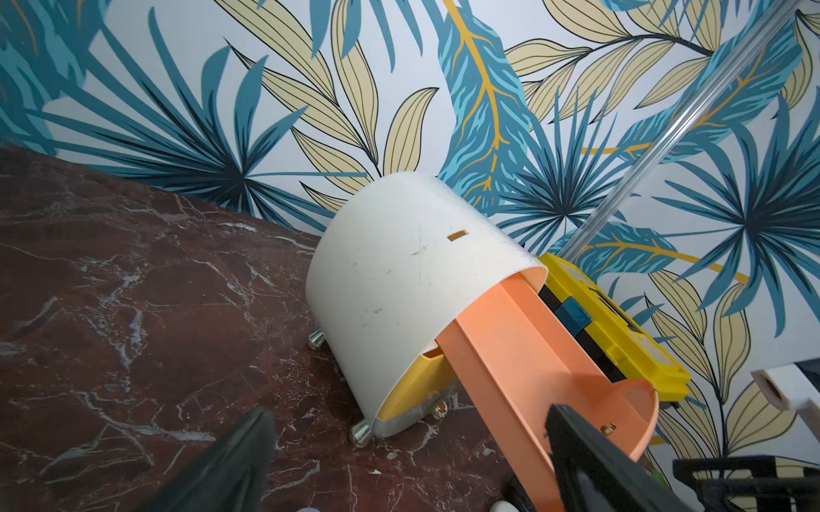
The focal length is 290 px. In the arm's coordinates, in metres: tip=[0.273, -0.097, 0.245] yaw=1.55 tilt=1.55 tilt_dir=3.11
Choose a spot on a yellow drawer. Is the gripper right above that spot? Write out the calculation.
Yellow drawer: at (413, 390)
Spot straight below the gripper: below the picture
Offset right in the picture: about 0.065 m
Offset up in the picture: about 0.104 m
Picture right, in the arm's axes = (cos(yaw), sin(yaw)) = (cos(1.55), sin(1.55)) = (0.021, 1.000)
Picture up, in the arm's axes = (-sin(yaw), cos(yaw)) = (-1.000, 0.021)
Move = offset right * picture right + offset up * picture up = 0.065 * (0.021, 1.000) + 0.104 * (-1.000, 0.021) = (-0.103, 0.067) m
New position = tip + move = (0.273, -0.097) + (-0.103, 0.067) = (0.170, -0.030) m
Distance to move = sqrt((-0.103)^2 + 0.067^2) = 0.123 m
Lined up (within 0.02 m)? 0.123 >= 0.02, so no
